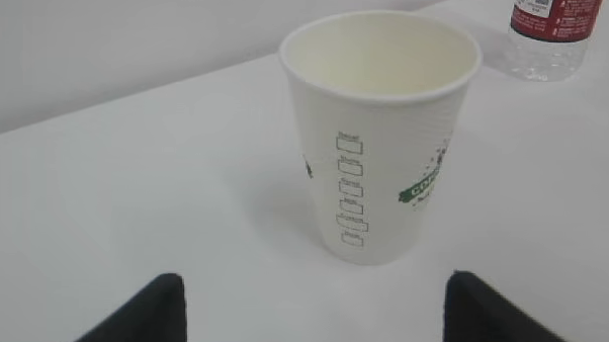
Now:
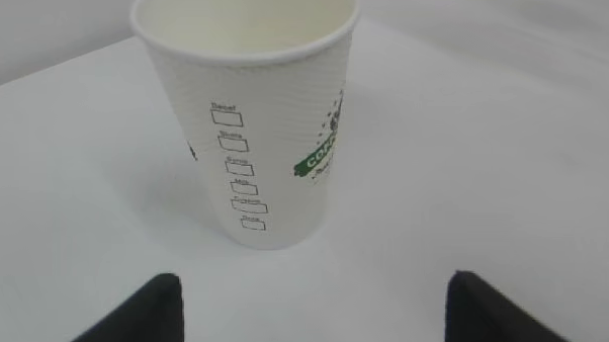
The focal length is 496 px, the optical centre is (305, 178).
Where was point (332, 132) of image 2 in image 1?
[437, 166]
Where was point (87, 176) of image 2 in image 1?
[208, 178]
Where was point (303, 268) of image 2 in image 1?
[393, 287]
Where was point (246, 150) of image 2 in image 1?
[360, 174]
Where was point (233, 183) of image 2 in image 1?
[342, 201]
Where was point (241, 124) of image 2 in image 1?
[360, 152]
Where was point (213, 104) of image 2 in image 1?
[340, 133]
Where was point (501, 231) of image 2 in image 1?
[591, 279]
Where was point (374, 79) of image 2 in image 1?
[475, 117]
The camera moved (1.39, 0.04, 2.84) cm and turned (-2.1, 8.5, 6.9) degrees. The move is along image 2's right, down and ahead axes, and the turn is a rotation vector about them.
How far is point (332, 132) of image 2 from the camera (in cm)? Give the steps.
In image 1: (437, 166)
Lens distortion: small
With the camera's turn undone = (437, 166) rotated by (2.1, -8.5, -6.9) degrees = (358, 137)
Parallax in x = 358 - 332 = 26 px
Pixels from centre = 358 - 305 = 53 px
Depth = (focal length * move right - pixels from centre * move ahead) / parallax = (496 * 1.39 - 53 * 2.84) / 26 = (689.44 - 150.52) / 26 = 538.92 / 26 = 20.7 cm
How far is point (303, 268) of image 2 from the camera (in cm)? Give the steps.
In image 1: (393, 287)
Lens distortion: small
With the camera's turn undone = (393, 287) rotated by (2.1, -8.5, -6.9) degrees = (329, 260)
Parallax in x = 329 - 303 = 26 px
Pixels from centre = 329 - 305 = 24 px
Depth = (focal length * move right - pixels from centre * move ahead) / parallax = (496 * 1.39 - 24 * 2.84) / 26 = (689.44 - 68.16) / 26 = 621.28 / 26 = 23.9 cm
